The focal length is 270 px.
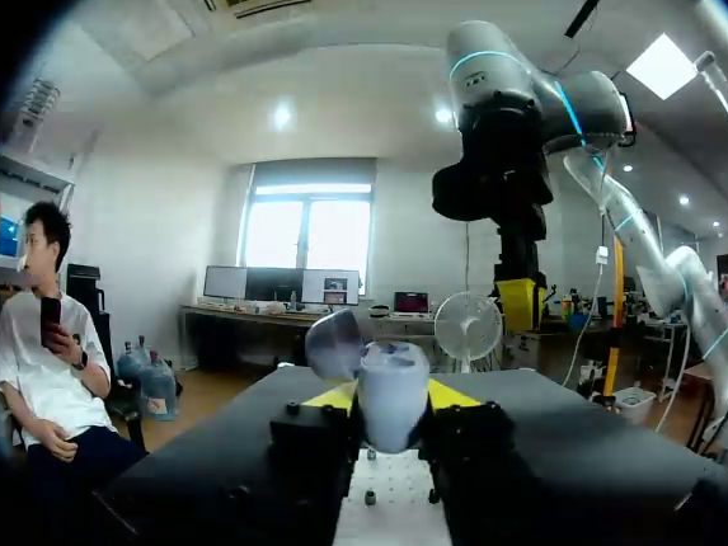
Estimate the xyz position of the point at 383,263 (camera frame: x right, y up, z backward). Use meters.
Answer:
(0.205, 0.103, -2.882)

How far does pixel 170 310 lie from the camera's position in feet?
7.172

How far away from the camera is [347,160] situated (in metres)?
3.038

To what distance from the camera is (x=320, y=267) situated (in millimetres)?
3045

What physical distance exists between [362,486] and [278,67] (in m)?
2.396

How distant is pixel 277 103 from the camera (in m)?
2.007

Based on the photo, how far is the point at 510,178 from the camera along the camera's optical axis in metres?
0.175

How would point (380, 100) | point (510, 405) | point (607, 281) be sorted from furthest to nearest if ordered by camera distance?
point (607, 281)
point (380, 100)
point (510, 405)

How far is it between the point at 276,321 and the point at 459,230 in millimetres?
2108

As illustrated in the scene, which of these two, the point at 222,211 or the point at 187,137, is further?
the point at 222,211

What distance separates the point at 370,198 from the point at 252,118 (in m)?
1.604

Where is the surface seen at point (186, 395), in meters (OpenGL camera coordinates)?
(-1.540, -1.008, -1.723)

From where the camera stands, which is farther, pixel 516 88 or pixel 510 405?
pixel 510 405

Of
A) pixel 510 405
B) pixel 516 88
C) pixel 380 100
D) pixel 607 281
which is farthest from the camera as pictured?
pixel 607 281

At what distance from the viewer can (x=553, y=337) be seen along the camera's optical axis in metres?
1.213

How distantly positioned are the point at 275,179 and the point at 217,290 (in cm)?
152.2

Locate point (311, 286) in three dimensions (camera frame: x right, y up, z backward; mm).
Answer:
(-503, -126, -2543)

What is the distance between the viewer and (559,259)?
2.524 meters

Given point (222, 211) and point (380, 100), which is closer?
point (380, 100)

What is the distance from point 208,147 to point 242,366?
2.591 metres

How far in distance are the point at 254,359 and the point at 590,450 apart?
125.26 inches

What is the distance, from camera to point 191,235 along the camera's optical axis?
2.489 m

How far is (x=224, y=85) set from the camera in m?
1.660
